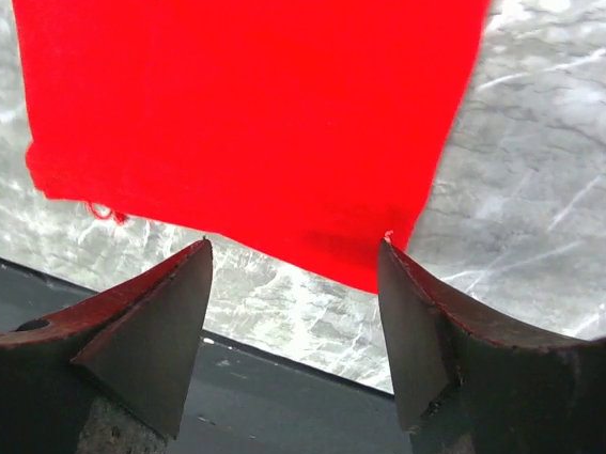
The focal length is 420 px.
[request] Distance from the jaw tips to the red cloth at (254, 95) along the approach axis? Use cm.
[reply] 7.0 centimetres
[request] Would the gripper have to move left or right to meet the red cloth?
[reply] Left
